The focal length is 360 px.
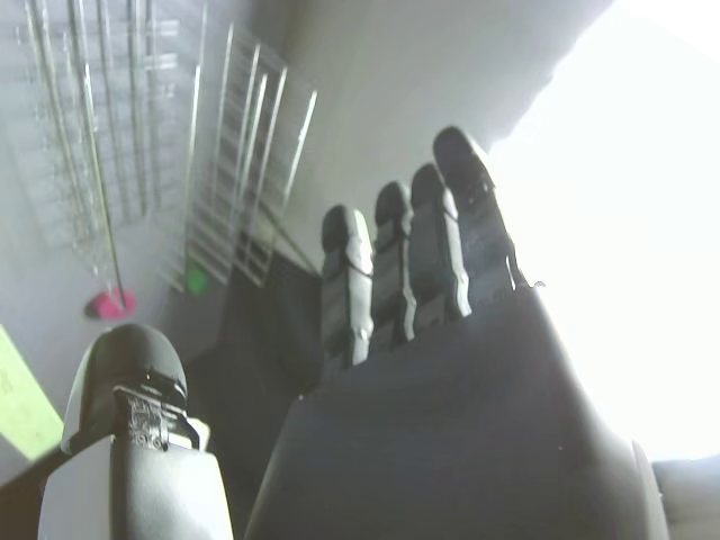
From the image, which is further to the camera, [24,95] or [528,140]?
[528,140]

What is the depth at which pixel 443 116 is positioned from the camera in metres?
0.396

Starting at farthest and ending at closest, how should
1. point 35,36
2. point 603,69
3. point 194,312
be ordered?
point 194,312 > point 603,69 > point 35,36

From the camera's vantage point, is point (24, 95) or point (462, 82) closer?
point (24, 95)

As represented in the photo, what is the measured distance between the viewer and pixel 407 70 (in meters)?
0.385

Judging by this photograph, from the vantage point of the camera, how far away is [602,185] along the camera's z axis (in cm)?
37.2

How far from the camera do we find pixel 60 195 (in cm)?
30.9

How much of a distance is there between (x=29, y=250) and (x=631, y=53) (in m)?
0.551

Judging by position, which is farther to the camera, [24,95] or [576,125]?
[576,125]

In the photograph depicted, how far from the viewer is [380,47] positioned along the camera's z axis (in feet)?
1.257

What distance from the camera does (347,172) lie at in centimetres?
48.0

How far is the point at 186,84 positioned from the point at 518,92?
31.2 centimetres

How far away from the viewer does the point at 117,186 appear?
346mm

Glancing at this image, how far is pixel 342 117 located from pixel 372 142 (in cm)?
4.7

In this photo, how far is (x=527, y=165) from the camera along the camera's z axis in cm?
38.9

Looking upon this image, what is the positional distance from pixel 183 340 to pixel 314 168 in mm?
401

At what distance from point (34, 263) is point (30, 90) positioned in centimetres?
16.7

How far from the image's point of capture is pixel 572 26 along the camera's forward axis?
31.2cm

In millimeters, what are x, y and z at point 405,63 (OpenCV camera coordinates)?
(26, -228, 383)

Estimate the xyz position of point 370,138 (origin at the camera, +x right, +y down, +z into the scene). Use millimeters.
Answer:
(-13, -172, 442)

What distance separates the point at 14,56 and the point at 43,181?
10.1 centimetres

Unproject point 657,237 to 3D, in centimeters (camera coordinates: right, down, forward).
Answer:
(29.1, -4.5, 38.2)

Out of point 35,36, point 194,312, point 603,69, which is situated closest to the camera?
point 35,36
